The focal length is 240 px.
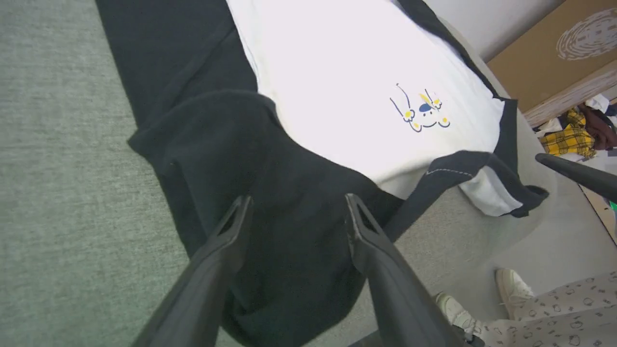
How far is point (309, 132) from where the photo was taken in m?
0.167

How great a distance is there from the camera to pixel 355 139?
0.186 meters

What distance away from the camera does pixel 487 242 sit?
0.800ft

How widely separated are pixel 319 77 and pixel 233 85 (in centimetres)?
7.3

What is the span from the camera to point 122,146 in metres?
0.121

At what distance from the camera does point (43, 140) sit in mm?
107

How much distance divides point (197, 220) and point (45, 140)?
0.261ft

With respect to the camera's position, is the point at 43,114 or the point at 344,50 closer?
the point at 43,114

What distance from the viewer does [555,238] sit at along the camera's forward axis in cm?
109.2

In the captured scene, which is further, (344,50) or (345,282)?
(344,50)

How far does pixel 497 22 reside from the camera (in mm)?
816

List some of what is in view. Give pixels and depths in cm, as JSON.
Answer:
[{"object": "garment", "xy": [338, 63], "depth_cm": 21.3}]

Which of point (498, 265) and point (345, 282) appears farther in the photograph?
point (498, 265)

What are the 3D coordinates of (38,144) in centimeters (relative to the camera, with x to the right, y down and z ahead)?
(-12.4, -1.0, 10.6)

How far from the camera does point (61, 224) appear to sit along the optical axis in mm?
103

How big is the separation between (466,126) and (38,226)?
361 millimetres

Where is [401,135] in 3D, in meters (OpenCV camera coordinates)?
(0.086, -0.028, 0.215)

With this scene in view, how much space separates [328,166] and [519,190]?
19.0 centimetres
